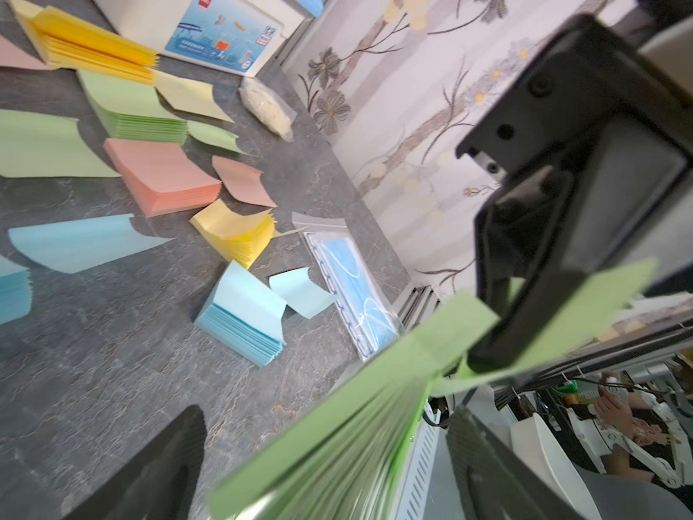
How far past the fingertips, in the pointing direction, is the green page at (23, 143)? (Unit: mm) Roughly is fine. Number only.
164
Which of the pink page at (239, 176) and the blue page at (69, 246) is closer to the fingertips of the robot arm?
blue page
The gripper must shift which way to line up with the green page at (23, 143), left or right?
left
